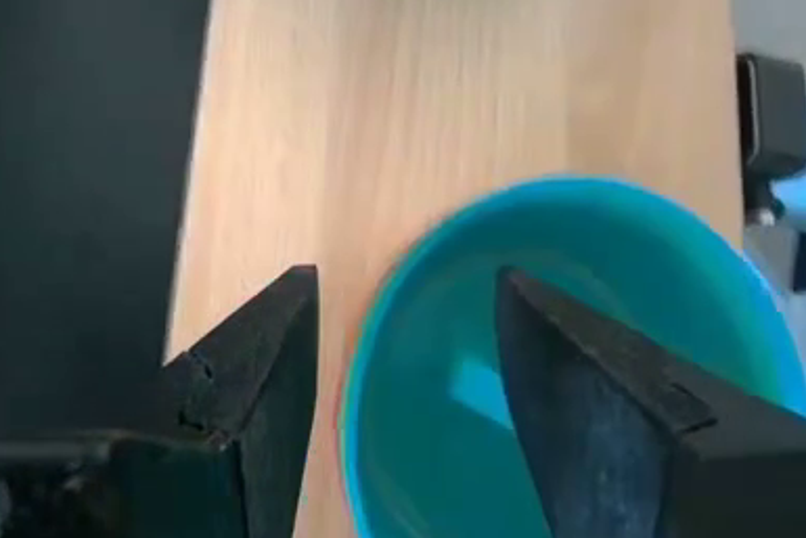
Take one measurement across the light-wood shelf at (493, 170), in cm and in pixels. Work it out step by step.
True span ≈ 19.2 cm
Edge pixels: (194, 169), (738, 171)
Span in the image = √((738 - 194)² + (171 - 169)²) = 544 px
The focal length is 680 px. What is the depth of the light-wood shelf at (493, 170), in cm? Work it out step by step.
Depth = focal length · true span / span in the image = 680 · 19.2 / 544 = 24.0 cm
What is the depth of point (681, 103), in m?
0.245
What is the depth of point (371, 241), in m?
0.213
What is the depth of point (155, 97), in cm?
25.4
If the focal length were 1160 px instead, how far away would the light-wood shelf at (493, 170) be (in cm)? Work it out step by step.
Depth = focal length · true span / span in the image = 1160 · 19.2 / 544 = 40.9 cm
